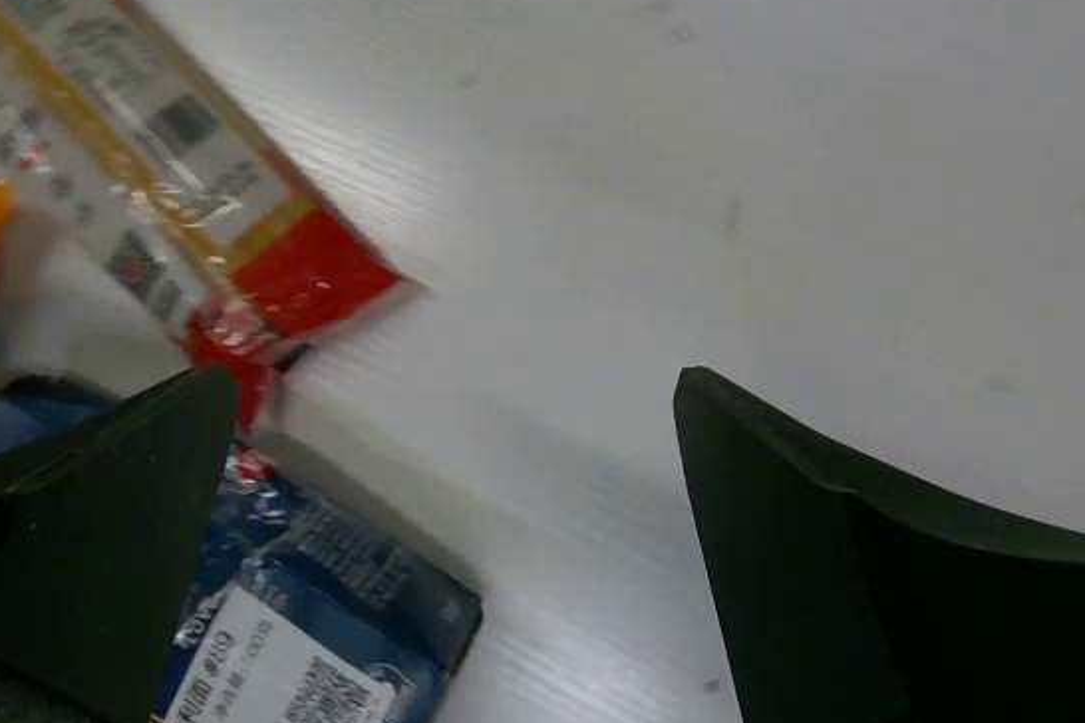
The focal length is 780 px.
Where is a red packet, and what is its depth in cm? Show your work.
Location: (88, 147)
Endpoints: (15, 184), (168, 31)
Size in pixels = sqrt((168 - 15)^2 + (184 - 31)^2) = 216 px
Real size ≈ 8.6 cm
Depth = focal length * real size / size in pixels = 780 * 8.6 / 216 = 31.1 cm
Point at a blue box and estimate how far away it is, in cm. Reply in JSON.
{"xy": [307, 644], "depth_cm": 24.9}
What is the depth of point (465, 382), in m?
0.313
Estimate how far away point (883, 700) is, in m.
0.072
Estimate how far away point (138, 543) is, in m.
0.109
